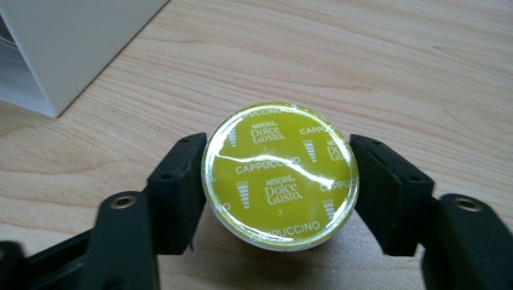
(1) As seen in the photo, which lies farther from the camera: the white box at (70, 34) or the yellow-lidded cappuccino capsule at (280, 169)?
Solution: the white box
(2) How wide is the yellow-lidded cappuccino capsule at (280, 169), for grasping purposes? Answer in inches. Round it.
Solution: about 2 inches
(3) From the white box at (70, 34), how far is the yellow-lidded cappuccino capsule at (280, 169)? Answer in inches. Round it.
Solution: about 5 inches
